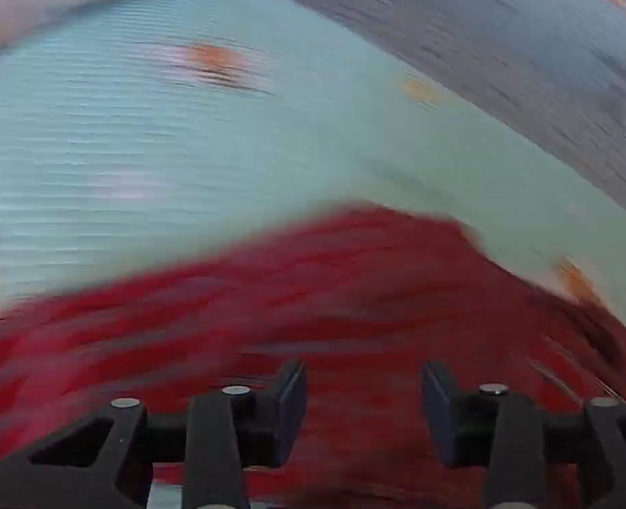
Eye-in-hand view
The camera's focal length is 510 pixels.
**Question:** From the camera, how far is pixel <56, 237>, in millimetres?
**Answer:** The camera is 376 mm from pixel <56, 237>.

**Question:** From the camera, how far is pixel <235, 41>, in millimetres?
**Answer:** The camera is 715 mm from pixel <235, 41>.

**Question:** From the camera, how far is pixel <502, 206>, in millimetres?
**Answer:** The camera is 676 mm from pixel <502, 206>.

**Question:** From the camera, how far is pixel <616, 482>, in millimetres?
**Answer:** The camera is 58 mm from pixel <616, 482>.

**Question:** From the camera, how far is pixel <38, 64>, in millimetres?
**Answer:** The camera is 501 mm from pixel <38, 64>.

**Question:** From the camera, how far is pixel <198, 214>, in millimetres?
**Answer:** The camera is 455 mm from pixel <198, 214>.

